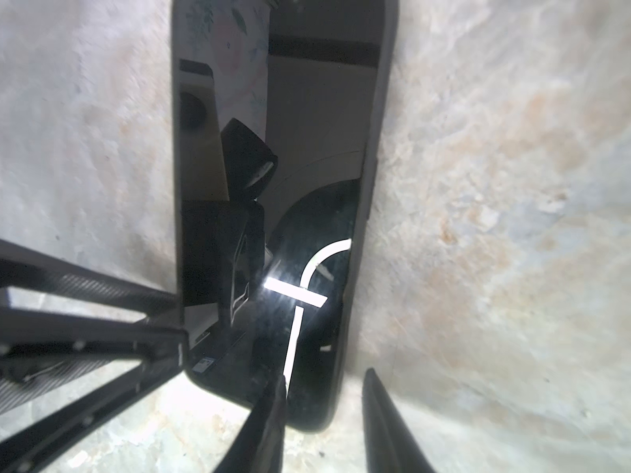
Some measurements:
Operator: Tell the distance of the fingers tips to the black phone at x=282, y=67.
Robot: around 10.6 cm
